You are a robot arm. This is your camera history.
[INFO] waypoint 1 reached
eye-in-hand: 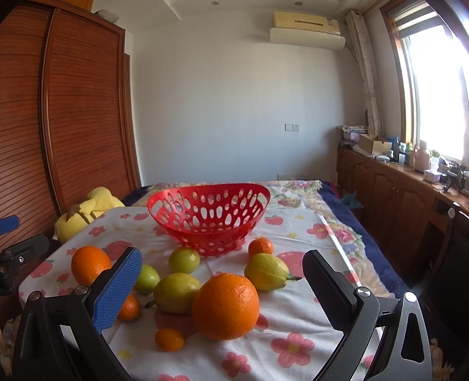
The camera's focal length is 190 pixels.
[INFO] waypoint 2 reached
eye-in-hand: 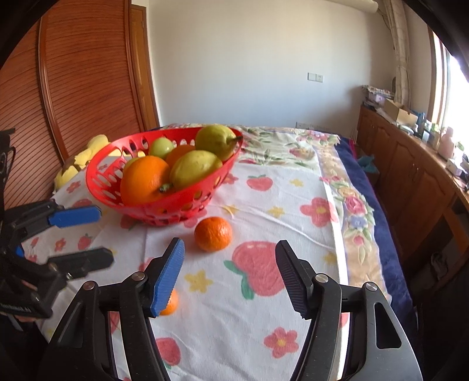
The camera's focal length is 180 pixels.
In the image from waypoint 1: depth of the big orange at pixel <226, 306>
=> 0.17 meters.
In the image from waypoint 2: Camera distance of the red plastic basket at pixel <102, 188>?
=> 0.22 meters.
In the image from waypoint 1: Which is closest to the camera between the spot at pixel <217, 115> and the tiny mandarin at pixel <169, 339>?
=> The tiny mandarin at pixel <169, 339>.
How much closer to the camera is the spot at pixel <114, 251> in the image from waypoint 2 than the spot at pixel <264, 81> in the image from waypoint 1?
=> 1.68 meters.
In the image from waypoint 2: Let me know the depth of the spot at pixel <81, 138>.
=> 0.71 meters.
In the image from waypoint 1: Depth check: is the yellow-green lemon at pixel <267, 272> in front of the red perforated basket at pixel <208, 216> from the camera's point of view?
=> Yes.
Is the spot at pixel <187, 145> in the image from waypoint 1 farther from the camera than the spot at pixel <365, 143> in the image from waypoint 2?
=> Yes.
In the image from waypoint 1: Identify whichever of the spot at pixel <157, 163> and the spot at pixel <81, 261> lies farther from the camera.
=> The spot at pixel <157, 163>.
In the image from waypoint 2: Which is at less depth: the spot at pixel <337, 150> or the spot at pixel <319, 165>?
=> The spot at pixel <319, 165>.
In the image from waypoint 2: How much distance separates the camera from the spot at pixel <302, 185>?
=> 0.32 meters.
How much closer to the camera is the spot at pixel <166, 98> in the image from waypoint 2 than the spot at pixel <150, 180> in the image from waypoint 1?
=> 0.42 meters.
